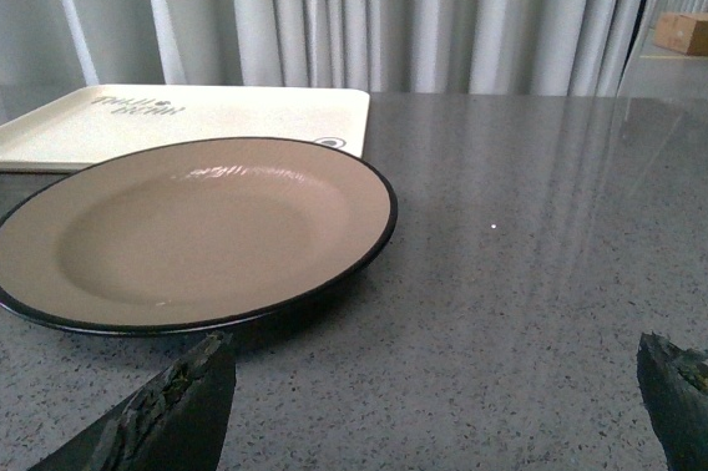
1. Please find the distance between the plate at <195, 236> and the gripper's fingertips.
10.4 inches
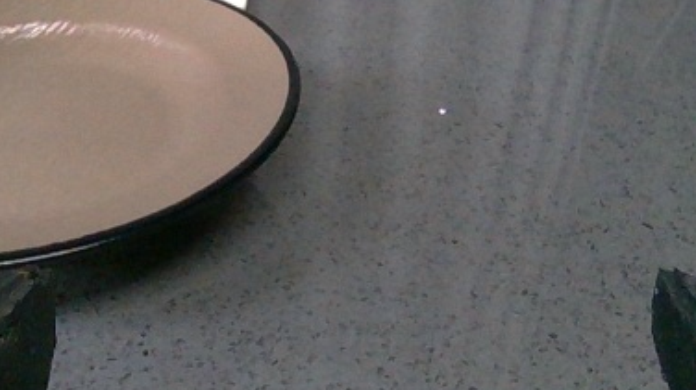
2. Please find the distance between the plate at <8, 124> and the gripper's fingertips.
10.3 inches
